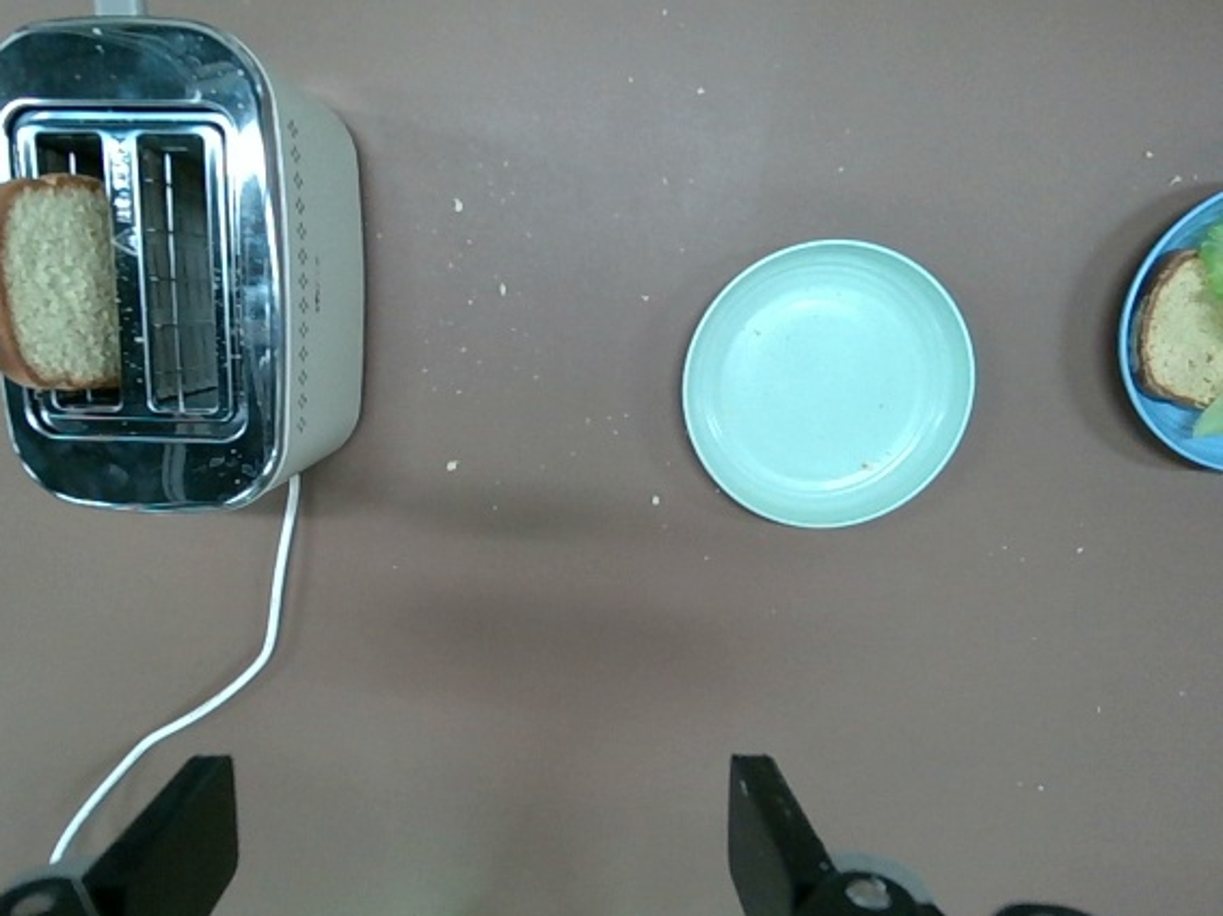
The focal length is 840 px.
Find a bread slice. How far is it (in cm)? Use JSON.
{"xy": [44, 297], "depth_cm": 40.1}
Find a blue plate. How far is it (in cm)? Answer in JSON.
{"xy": [826, 392], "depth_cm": 59.2}
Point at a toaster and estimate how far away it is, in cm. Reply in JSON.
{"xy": [225, 171], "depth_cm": 41.2}
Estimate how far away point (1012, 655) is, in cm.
62.7
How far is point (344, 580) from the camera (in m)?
0.64
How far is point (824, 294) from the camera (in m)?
0.58
